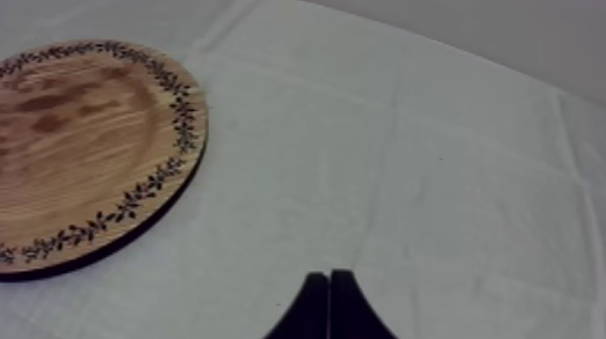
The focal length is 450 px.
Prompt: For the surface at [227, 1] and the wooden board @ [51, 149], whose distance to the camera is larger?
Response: surface at [227, 1]

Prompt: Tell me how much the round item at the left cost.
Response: Can't tell from the photo.

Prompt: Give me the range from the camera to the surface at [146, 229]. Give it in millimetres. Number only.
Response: 308

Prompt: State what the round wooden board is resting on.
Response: The round wooden board is resting on a white cloth.

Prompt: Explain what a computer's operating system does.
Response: It manages the computer's hardware and lets other programs run on it.

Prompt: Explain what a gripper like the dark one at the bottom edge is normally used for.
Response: It is normally used for grasping and holding objects.

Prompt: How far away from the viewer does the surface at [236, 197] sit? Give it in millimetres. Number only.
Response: 345

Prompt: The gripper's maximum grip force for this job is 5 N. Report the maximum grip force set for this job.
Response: 5 N

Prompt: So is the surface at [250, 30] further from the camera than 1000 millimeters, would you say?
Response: no

